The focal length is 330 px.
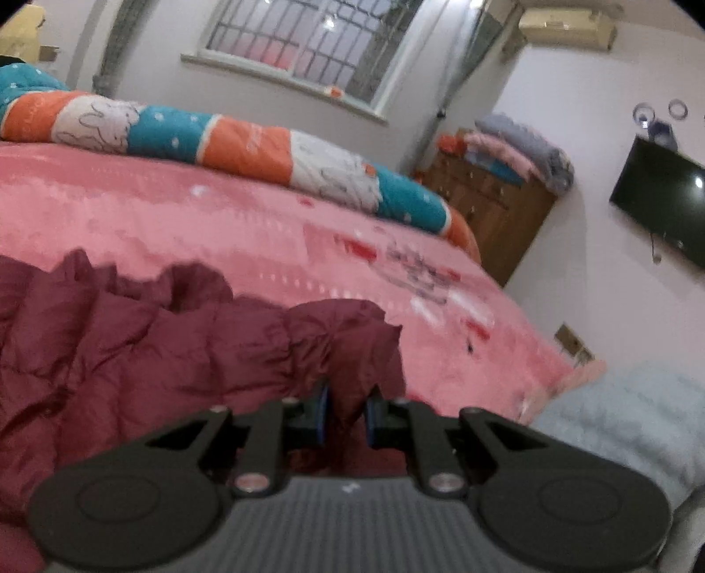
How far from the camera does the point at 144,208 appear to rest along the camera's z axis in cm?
41.4

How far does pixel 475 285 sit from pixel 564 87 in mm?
1738

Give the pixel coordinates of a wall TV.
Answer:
(661,198)

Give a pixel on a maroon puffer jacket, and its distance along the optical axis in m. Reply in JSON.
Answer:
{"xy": [146, 344], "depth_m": 0.176}

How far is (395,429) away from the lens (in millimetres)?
96

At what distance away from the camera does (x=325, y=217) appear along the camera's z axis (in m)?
0.694

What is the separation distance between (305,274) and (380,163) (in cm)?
200.2

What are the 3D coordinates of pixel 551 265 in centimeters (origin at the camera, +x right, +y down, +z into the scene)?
(103.3, -22.5, 148.1)

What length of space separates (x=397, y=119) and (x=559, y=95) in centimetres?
112.8

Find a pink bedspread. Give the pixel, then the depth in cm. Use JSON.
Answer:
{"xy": [247, 228], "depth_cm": 49.0}

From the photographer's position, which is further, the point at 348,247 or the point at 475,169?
the point at 475,169

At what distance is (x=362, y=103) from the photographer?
1950mm

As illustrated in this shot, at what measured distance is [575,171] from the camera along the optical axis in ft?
4.392

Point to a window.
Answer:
[308, 48]

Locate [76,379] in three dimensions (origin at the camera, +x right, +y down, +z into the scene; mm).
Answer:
(-168, 43, 144)

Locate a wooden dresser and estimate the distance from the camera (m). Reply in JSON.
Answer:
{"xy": [489, 211], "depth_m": 1.556}

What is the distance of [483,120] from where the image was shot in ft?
4.924

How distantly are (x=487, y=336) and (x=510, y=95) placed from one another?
214.0cm

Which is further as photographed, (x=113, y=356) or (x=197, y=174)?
(x=197, y=174)

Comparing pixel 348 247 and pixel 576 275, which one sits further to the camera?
pixel 576 275

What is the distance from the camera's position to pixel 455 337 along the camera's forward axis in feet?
1.546

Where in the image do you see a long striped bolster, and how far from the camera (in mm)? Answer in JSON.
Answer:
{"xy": [247, 145], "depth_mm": 718}

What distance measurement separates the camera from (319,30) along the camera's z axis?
166.2 centimetres
